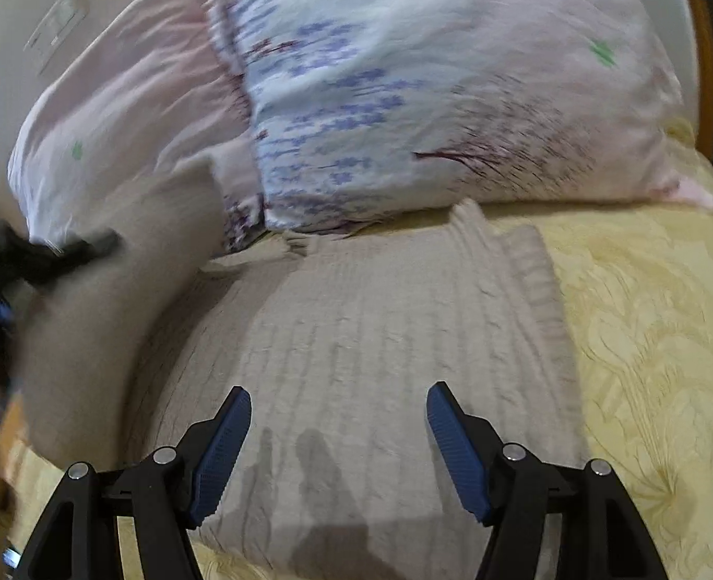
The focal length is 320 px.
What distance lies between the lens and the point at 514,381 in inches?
4.86

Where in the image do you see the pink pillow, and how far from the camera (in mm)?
(132,108), 225 mm

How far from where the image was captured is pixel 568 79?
0.146 m

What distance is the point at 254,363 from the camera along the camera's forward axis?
0.177 metres

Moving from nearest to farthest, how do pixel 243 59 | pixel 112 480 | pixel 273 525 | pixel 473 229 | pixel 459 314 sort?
1. pixel 112 480
2. pixel 273 525
3. pixel 459 314
4. pixel 473 229
5. pixel 243 59

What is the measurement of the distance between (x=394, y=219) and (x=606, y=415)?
0.210 meters

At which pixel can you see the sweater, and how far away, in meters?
(393, 364), 0.150 meters

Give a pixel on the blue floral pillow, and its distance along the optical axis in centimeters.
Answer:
[419,82], 18.0 centimeters

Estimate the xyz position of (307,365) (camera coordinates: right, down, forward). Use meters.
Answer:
(-0.026, 0.040, 0.165)

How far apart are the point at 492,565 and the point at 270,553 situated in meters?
0.103

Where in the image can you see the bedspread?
(654,359)

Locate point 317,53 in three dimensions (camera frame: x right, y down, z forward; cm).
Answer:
(-2.6, -17.8, 19.3)

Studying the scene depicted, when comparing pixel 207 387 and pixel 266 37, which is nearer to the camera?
pixel 207 387

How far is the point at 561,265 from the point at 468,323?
0.292 feet

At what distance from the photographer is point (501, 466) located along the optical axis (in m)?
0.068

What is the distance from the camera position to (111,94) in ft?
0.700

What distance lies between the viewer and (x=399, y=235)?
0.786ft

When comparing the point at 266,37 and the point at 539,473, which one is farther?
the point at 266,37

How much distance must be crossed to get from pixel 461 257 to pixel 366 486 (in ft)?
0.447

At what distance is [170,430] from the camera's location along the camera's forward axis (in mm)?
152

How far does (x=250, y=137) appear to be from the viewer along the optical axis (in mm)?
277
